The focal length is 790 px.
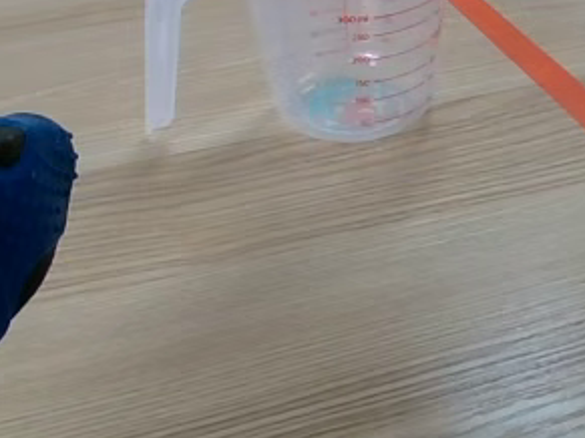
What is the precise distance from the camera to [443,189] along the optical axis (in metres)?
0.321

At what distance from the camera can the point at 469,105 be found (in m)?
0.371

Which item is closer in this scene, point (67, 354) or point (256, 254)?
point (67, 354)

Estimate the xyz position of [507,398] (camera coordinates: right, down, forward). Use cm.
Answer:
(6.4, 5.4, 23.8)

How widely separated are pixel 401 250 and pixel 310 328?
50 millimetres

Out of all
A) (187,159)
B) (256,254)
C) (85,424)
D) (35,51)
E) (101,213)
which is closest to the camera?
(85,424)

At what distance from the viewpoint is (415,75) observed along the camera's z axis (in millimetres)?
327

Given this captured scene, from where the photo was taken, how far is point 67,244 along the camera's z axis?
12.31 inches

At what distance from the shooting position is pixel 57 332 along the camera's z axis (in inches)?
10.84

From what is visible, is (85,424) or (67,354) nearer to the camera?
(85,424)

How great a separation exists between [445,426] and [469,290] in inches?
2.28

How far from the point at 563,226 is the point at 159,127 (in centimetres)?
18.7

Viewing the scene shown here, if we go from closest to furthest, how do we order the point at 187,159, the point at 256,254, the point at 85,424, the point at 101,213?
the point at 85,424 < the point at 256,254 < the point at 101,213 < the point at 187,159

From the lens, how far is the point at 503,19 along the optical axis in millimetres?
442

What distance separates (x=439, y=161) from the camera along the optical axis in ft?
1.104

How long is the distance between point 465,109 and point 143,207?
15.5cm

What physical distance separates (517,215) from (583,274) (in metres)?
0.038

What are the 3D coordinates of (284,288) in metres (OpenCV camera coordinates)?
(-0.003, 0.024, 0.283)

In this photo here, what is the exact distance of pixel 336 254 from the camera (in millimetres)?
295

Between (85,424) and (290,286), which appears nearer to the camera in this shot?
(85,424)

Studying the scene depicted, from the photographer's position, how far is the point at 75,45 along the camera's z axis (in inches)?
18.00

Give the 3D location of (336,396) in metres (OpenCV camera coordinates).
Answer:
(0.014, 0.054, 0.244)

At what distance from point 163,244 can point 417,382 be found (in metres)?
0.115
